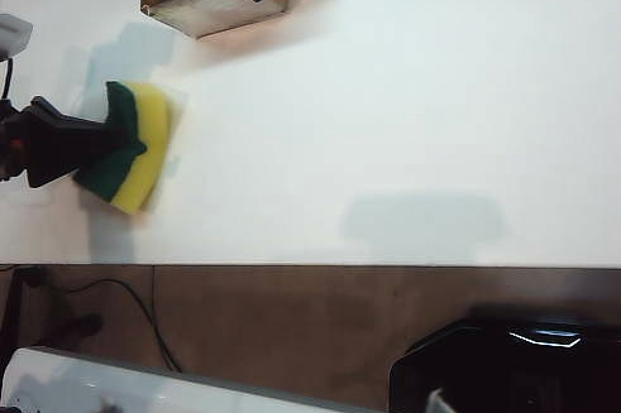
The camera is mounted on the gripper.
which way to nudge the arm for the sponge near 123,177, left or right That's left.
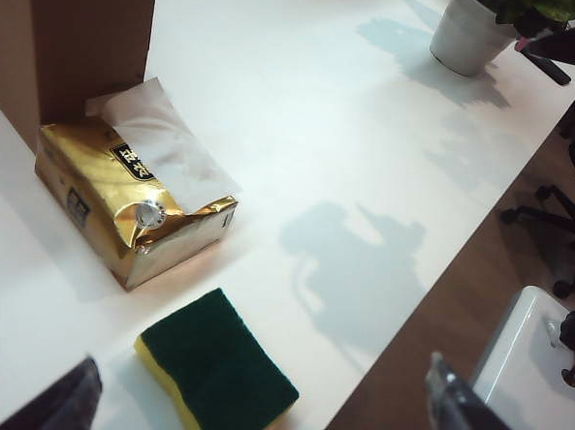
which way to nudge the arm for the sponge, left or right That's left.
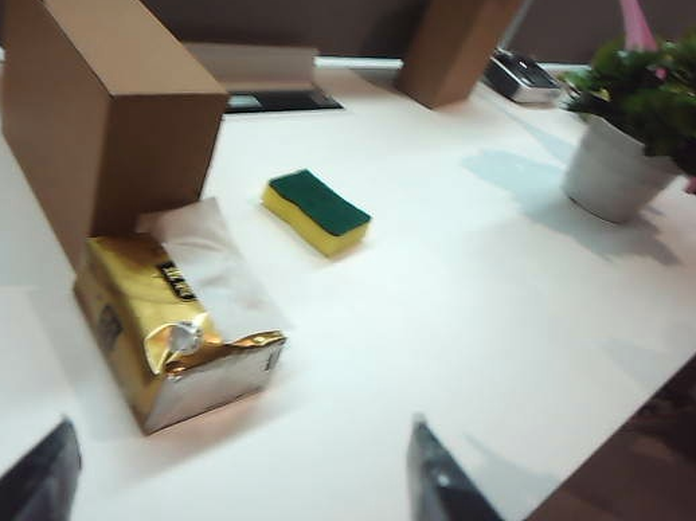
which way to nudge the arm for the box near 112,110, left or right That's left.
